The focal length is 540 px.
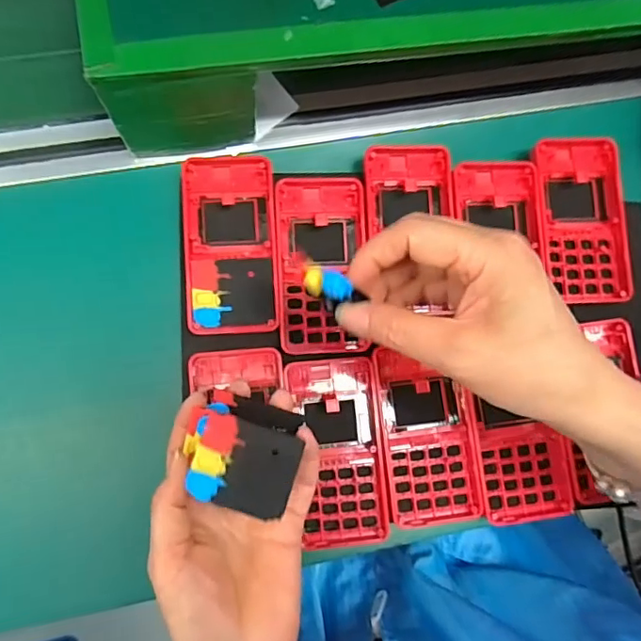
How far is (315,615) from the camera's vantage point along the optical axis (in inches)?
14.89

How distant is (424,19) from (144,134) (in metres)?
0.189

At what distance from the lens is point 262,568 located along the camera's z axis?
29.0 centimetres

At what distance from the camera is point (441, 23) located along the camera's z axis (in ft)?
1.059

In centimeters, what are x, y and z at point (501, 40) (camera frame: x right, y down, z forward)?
(10.5, -16.3, 32.5)

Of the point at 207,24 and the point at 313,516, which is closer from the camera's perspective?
the point at 207,24

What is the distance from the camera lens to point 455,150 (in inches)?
18.61

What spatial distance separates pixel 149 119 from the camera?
34.8cm

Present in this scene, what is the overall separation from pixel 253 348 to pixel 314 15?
0.204 metres

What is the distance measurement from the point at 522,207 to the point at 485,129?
8.8cm

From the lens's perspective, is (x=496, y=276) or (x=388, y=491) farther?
(x=388, y=491)

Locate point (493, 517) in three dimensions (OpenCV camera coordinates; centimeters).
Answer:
(11.7, 13.3, 36.9)

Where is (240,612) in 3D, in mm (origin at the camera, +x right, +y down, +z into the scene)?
(-41, 150, 274)

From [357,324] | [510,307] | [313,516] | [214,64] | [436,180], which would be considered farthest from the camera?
[436,180]

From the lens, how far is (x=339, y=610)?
39.2cm

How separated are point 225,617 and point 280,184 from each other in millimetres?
269

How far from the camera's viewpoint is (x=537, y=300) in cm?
24.0

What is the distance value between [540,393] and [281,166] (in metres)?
0.324

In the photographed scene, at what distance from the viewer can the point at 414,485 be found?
0.373m

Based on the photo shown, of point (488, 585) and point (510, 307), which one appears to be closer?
point (510, 307)

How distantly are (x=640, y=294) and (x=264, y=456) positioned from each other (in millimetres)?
322

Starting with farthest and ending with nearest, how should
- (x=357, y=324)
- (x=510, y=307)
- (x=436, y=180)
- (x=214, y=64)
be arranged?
(x=436, y=180) > (x=214, y=64) > (x=357, y=324) > (x=510, y=307)

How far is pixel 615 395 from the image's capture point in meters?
0.252
